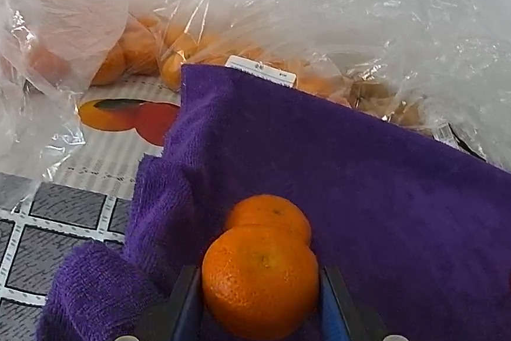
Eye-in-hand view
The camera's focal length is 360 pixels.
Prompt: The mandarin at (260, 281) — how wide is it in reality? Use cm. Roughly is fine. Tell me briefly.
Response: 4 centimetres, roughly.

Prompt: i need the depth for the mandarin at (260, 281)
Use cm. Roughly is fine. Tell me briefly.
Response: It's roughly 10 centimetres from the lens.

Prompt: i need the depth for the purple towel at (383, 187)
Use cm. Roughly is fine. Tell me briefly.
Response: Approximately 25 centimetres.

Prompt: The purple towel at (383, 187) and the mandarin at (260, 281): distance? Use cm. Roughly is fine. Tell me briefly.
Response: About 18 centimetres, straight-line.

